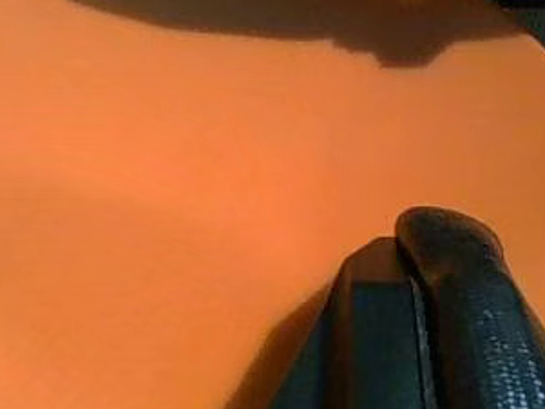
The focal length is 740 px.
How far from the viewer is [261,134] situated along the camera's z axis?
12.8 cm

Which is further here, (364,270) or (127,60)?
(127,60)

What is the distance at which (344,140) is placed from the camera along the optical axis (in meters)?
0.126

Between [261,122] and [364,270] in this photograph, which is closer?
[364,270]

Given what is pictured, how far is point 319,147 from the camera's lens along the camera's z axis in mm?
125

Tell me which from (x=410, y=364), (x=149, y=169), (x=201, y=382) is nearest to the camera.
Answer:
(x=410, y=364)

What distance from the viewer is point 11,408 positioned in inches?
3.94

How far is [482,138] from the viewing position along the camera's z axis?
0.124 metres

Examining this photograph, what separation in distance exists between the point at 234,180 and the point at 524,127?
51 mm

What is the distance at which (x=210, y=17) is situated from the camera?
0.465 feet

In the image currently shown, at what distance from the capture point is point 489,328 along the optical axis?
0.222 feet

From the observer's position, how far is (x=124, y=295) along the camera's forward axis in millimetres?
110

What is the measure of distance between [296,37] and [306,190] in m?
0.035

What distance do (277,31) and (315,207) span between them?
0.040 m

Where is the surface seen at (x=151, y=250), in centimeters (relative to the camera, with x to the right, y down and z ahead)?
(-1.8, 0.7, 11.5)

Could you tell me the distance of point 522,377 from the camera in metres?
0.064

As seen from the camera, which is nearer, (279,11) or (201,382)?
(201,382)

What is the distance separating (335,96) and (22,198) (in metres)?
0.055

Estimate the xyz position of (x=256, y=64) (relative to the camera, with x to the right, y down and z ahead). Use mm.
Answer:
(-3, -26, 136)

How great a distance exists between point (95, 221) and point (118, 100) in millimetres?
26

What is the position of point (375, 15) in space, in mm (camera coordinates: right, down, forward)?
(20, -36, 137)

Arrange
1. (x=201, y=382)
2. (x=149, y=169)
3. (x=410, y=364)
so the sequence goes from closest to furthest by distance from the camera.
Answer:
(x=410, y=364) → (x=201, y=382) → (x=149, y=169)
